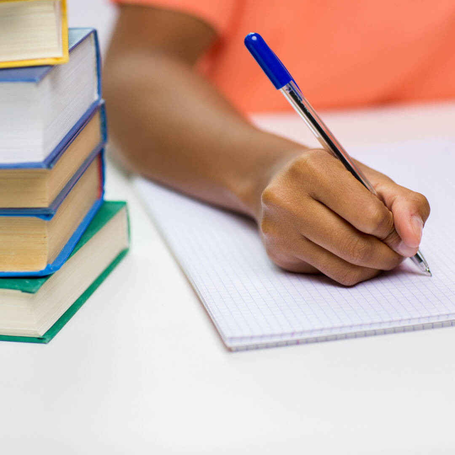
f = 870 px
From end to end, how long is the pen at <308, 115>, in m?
0.142
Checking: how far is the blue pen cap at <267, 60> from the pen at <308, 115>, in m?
0.033
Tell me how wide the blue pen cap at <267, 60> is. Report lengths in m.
0.009
